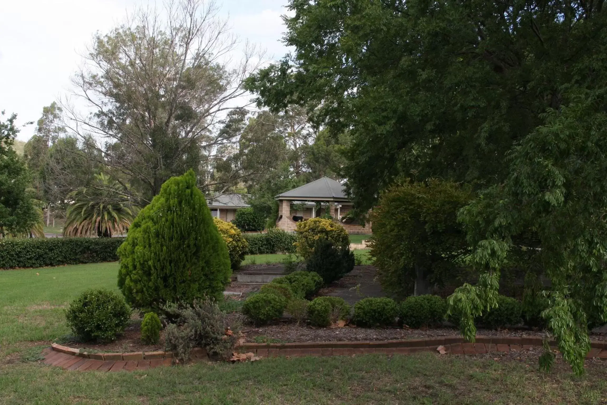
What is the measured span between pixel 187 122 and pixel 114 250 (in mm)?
6349

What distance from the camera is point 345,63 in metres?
10.1

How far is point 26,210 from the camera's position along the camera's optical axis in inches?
779

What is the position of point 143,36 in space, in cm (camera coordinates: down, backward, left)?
(-669, -1950, 647)

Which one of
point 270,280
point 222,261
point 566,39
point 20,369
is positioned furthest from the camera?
point 270,280

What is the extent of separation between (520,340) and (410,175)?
7.84 meters

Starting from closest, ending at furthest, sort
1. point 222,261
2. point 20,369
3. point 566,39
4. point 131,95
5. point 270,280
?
1. point 20,369
2. point 222,261
3. point 566,39
4. point 270,280
5. point 131,95

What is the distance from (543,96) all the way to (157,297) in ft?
24.1

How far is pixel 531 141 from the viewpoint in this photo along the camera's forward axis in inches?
119

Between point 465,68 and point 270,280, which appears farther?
point 270,280

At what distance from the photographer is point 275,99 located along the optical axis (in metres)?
11.1

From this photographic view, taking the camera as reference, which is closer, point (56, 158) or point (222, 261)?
point (222, 261)

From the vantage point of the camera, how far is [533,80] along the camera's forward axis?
26.0 feet

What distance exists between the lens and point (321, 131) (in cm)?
4928

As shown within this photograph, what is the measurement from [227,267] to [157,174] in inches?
573

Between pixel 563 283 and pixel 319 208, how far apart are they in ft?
103

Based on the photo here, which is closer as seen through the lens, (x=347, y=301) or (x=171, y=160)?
(x=347, y=301)

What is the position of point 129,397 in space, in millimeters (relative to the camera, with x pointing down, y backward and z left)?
(1761, -4371, 1573)

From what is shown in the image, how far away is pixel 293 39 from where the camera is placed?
11125 millimetres

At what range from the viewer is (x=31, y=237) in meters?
21.3

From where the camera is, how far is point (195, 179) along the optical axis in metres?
6.82

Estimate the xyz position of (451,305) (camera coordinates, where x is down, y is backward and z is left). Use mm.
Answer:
(590, -2777, -852)

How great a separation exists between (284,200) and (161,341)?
29.0 metres
